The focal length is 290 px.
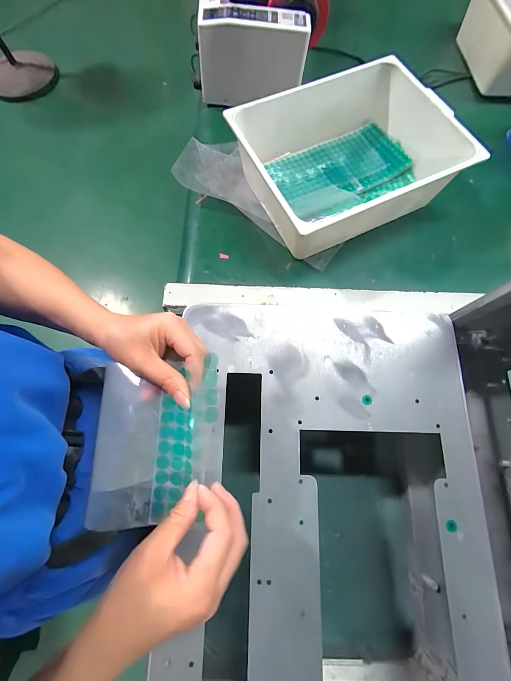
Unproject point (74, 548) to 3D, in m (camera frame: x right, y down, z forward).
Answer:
(-0.185, 0.212, 0.294)

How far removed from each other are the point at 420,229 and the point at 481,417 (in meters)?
0.356

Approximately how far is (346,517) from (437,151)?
685 millimetres

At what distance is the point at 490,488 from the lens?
446 mm

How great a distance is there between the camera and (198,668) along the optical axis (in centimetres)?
27.3

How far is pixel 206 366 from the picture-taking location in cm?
25.6

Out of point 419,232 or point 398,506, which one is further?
point 419,232

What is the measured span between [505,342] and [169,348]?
49.7cm

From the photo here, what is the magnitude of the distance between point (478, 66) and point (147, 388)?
105.0 centimetres

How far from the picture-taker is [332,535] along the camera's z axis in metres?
0.425

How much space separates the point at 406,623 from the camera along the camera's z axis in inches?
15.20

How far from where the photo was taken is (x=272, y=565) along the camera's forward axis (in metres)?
0.297

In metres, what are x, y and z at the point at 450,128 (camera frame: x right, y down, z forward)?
(0.361, -0.393, 0.534)

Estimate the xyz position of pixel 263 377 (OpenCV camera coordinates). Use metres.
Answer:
(0.010, 0.045, 0.349)

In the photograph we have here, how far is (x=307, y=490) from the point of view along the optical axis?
31.6 centimetres

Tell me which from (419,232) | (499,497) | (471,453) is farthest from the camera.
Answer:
(419,232)

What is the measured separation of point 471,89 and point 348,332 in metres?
0.821

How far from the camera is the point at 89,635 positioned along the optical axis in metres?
0.172

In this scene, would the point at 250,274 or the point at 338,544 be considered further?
the point at 250,274

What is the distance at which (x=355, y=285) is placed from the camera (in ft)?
1.717

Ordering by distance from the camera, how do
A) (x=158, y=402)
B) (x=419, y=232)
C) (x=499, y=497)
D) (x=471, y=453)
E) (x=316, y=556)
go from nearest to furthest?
(x=158, y=402), (x=316, y=556), (x=471, y=453), (x=499, y=497), (x=419, y=232)

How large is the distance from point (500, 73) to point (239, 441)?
0.989 meters

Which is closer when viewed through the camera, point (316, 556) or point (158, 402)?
point (158, 402)
